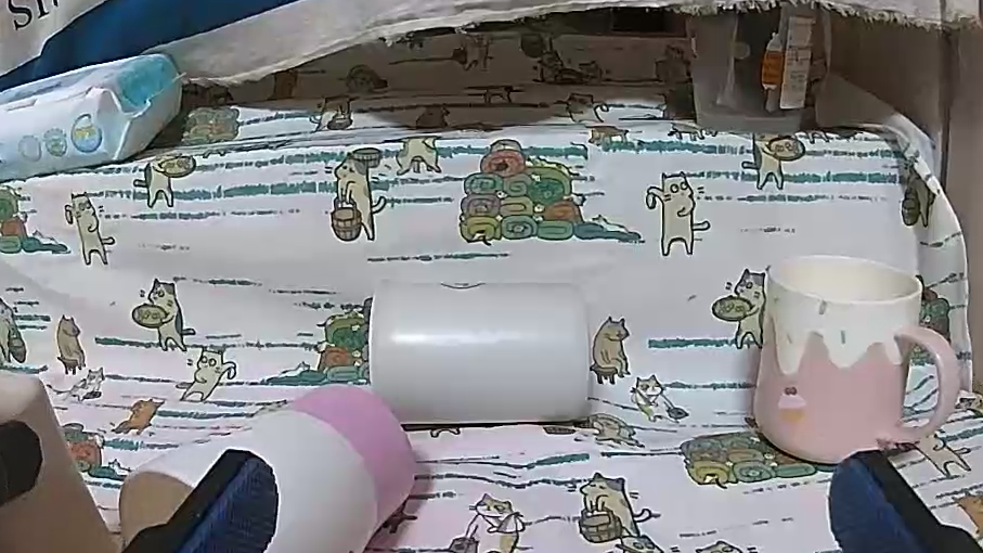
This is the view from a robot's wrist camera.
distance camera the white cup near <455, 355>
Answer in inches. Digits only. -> 13.0
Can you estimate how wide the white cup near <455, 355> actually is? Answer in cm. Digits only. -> 7.3
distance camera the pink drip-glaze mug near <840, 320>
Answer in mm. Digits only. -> 291
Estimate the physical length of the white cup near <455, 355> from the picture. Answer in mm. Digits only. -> 112
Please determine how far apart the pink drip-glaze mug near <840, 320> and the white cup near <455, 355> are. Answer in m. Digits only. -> 0.188
